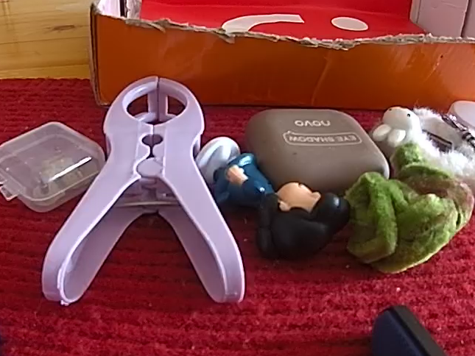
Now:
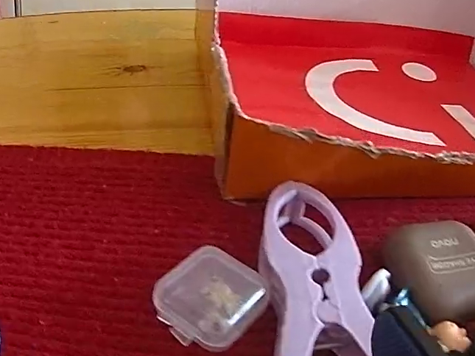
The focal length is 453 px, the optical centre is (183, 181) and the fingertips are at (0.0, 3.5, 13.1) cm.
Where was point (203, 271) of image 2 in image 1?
[41, 140]
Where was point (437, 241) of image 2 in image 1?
[303, 121]
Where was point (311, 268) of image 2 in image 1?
[145, 133]
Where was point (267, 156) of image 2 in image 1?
[129, 52]
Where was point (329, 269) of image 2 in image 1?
[164, 135]
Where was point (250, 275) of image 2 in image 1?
[84, 144]
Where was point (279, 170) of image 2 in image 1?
[144, 68]
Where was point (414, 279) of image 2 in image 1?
[266, 149]
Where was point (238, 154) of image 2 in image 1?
[103, 53]
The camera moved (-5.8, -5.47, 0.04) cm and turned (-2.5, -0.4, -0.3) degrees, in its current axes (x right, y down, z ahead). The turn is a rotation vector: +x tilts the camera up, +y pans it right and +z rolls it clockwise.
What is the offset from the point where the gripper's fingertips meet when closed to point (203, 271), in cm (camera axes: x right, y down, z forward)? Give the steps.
In image 1: (41, 140)
Lens distortion: small
With the camera's turn undone = (41, 140) rotated by (2.5, 0.4, 0.3) degrees = (44, 119)
Shift in x = 44 - 203 = -159 px
Pixels from centre = 44 - 183 = -139 px
Depth = (focal length · move right - pixels from centre · move ahead) / shift = (453 · (-5.8) - (-139) · 0.04) / (-159) = (-2627.4 - (-5.56)) / (-159) = -2621.84 / (-159) = 16.5 cm
Right of the camera = (x - centre x) · depth / focal length = (203 - 183) · 16.5 / 453 = 0.7 cm
Down from the camera = (y - centre y) · depth / focal length = (271 - 181) · 16.5 / 453 = 3.3 cm
Offset = (right, down, depth) - fingertips = (0.7, 3.3, 16.5) - (0.0, 3.5, 13.1) = (0.7, -0.2, 3.4) cm
Between the fingers? no
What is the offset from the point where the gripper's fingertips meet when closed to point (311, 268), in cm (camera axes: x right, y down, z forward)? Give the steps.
In image 1: (145, 133)
Lens distortion: small
With the camera's turn undone = (145, 133) rotated by (2.5, 0.4, 0.3) degrees = (148, 113)
Shift in x = 148 - 311 = -163 px
Pixels from centre = 148 - 183 = -35 px
Depth = (focal length · move right - pixels from centre · move ahead) / shift = (453 · (-5.8) - (-35) · 0.04) / (-163) = (-2627.4 - (-1.4)) / (-163) = -2626 / (-163) = 16.1 cm
Right of the camera ≈ 4.7 cm
Down from the camera ≈ 3.2 cm
Offset = (right, down, depth) - fingertips = (4.7, 3.2, 16.1) - (0.0, 3.5, 13.1) = (4.7, -0.3, 3.0) cm
Between the fingers? no
